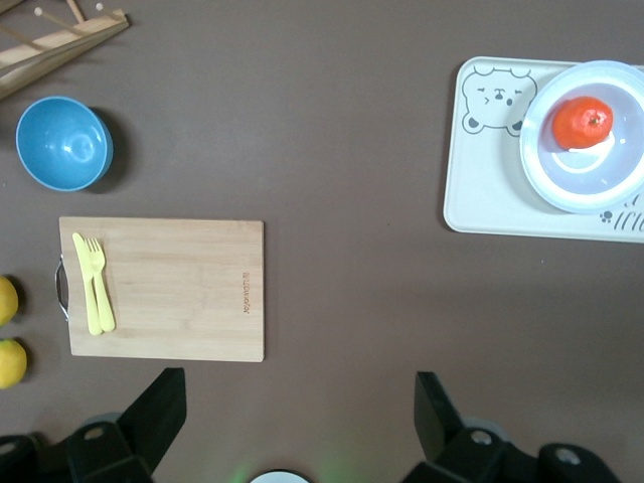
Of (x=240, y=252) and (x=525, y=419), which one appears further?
(x=525, y=419)

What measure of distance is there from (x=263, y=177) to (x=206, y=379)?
36.4cm

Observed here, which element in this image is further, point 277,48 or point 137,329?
point 137,329

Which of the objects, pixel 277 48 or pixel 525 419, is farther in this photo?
pixel 525 419

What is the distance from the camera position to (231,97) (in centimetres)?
60.2

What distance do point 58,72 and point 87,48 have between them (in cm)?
6.2

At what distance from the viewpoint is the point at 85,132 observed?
598 mm

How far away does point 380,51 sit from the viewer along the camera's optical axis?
589 mm

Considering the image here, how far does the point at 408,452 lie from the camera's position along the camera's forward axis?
0.698 metres

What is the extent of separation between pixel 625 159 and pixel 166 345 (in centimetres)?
79.5

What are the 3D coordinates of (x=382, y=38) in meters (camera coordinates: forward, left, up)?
(0.586, -0.087, 0.313)

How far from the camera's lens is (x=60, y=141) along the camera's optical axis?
596mm

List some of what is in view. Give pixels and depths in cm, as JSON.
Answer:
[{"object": "orange", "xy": [583, 123], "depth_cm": 54.3}, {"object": "plate", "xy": [604, 191], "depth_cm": 61.0}]

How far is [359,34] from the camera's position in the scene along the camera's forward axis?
585mm

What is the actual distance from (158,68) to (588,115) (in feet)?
2.078

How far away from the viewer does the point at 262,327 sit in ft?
2.135

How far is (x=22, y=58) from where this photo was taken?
0.548 metres

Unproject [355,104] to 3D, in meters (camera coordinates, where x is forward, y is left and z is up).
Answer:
(0.602, -0.047, 0.219)
